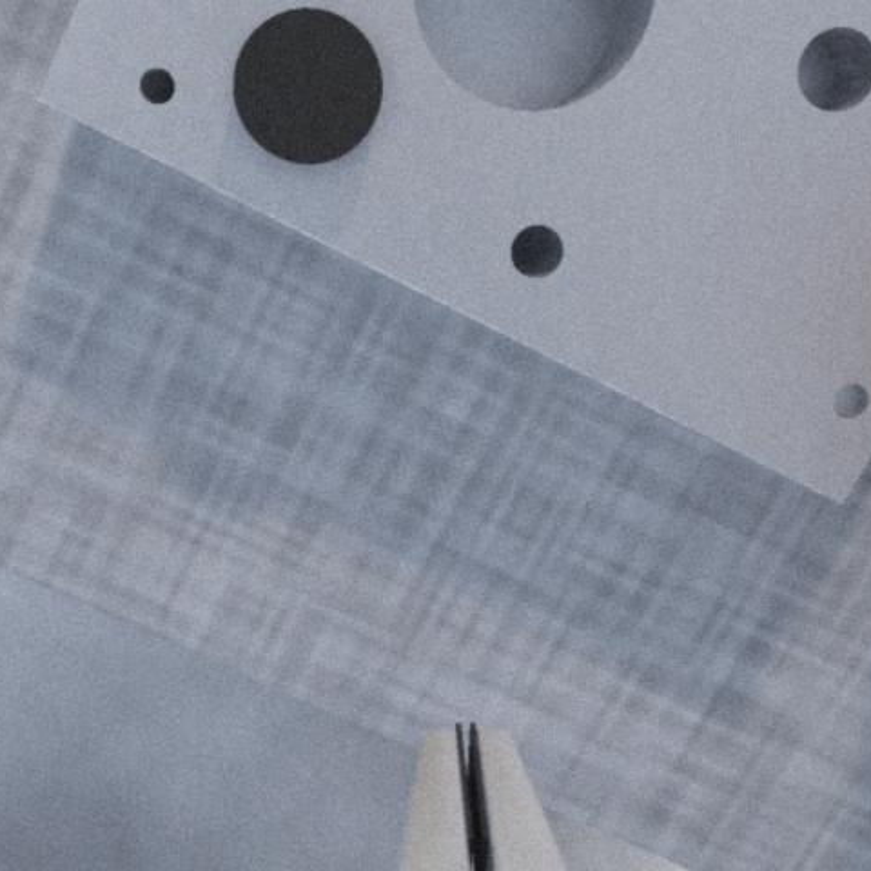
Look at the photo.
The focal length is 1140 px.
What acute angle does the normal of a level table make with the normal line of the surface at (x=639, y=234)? roughly 0 deg
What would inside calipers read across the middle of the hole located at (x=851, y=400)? roughly 0.8 cm
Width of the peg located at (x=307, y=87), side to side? roughly 3.1 cm
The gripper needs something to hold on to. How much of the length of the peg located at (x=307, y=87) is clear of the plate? roughly 1.2 cm
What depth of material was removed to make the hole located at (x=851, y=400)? roughly 0.5 cm
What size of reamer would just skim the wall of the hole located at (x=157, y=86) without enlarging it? roughly 0.8 cm
